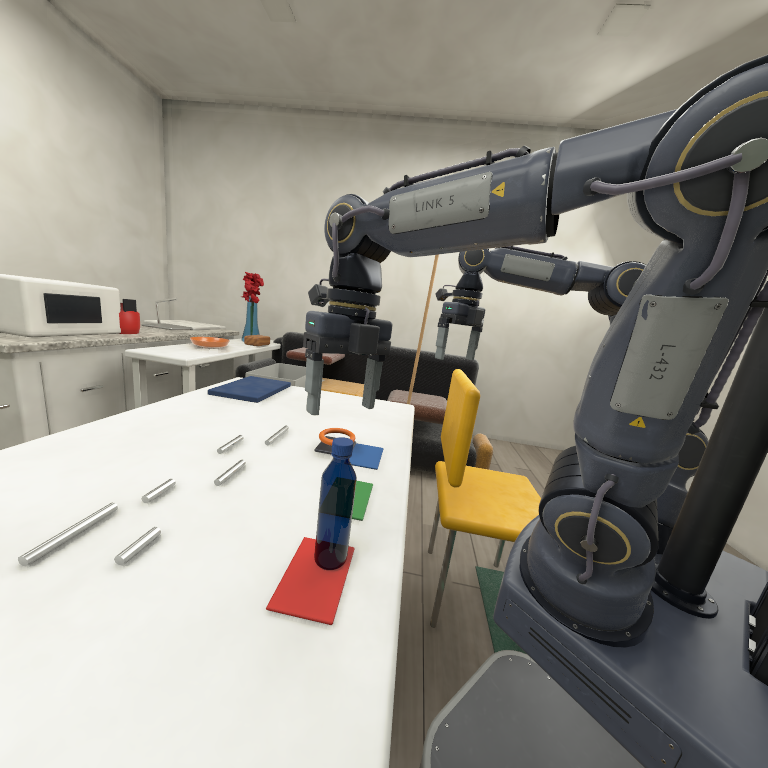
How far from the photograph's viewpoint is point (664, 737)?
298 millimetres

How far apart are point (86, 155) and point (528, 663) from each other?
166.59 inches

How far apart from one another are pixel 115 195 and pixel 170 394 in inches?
78.19

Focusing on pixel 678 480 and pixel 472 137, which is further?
pixel 472 137

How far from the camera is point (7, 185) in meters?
2.002

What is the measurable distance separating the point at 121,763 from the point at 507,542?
71.66 inches

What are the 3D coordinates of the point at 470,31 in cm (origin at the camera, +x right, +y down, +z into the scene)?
(55.4, -225.7, 187.8)

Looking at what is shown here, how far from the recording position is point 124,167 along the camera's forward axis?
8.912 feet

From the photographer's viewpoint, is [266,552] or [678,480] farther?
[678,480]

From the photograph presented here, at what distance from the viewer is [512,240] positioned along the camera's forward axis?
273 millimetres

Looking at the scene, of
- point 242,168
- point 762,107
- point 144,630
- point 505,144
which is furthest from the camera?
point 242,168

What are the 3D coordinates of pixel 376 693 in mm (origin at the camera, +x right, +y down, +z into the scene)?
(-8, 329, 312)

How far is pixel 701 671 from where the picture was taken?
0.343m

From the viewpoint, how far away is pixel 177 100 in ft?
9.678

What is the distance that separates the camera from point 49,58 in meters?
2.111

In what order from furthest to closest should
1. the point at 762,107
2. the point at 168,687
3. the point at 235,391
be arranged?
1. the point at 235,391
2. the point at 168,687
3. the point at 762,107

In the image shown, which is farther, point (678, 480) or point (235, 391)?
point (235, 391)

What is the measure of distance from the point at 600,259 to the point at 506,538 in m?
2.962

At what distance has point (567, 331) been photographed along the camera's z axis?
116.37 inches

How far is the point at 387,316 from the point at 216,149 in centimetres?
242.7

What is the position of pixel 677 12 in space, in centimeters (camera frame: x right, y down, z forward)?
(162.3, -205.5, 162.3)

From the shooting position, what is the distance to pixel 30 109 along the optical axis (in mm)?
2055

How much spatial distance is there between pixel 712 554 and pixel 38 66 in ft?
13.595
